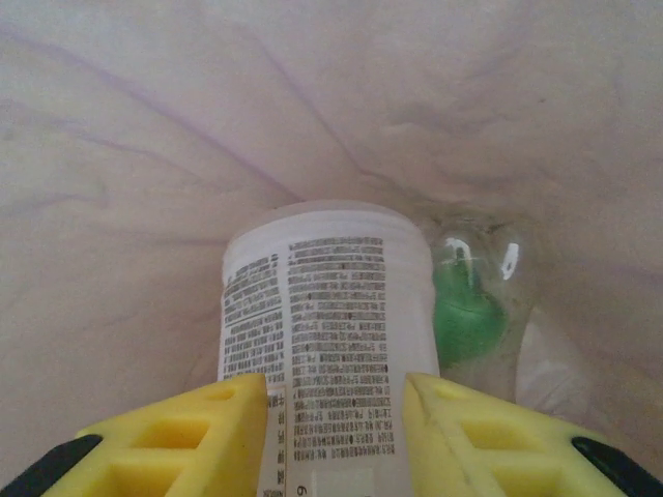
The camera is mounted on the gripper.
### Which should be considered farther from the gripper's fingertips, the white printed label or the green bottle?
green bottle

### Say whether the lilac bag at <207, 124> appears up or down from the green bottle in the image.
up

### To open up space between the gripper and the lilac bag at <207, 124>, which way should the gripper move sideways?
right

